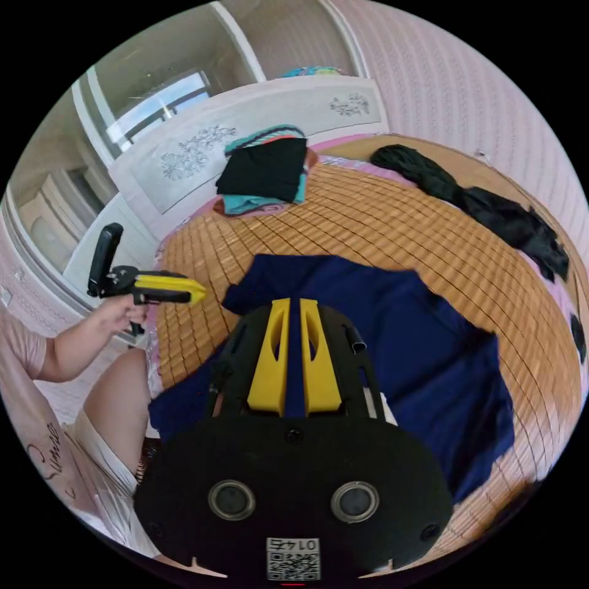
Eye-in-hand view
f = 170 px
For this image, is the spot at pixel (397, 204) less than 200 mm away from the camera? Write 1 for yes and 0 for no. 0
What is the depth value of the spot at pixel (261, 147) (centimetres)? 36.8
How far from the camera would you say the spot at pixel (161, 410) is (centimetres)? 22.7
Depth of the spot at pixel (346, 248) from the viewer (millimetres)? 304
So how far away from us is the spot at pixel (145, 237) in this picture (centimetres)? 74.6
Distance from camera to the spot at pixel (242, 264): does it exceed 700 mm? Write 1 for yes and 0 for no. 0
